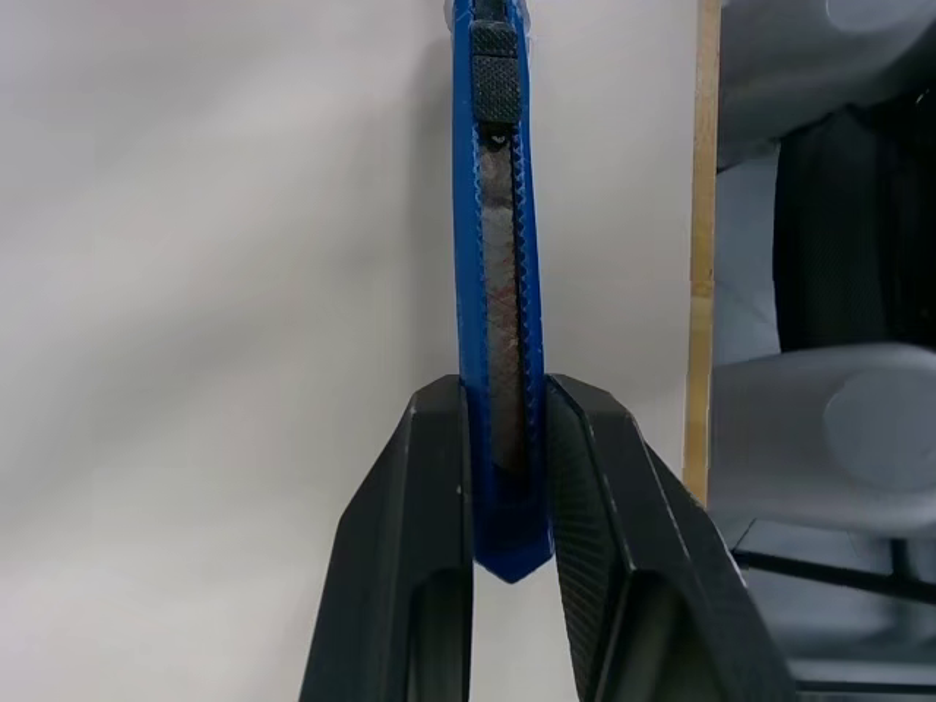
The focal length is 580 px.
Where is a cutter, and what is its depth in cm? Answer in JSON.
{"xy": [495, 277], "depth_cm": 9.6}
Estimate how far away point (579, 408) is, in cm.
7.8
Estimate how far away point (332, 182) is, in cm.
11.9
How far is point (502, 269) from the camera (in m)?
0.096
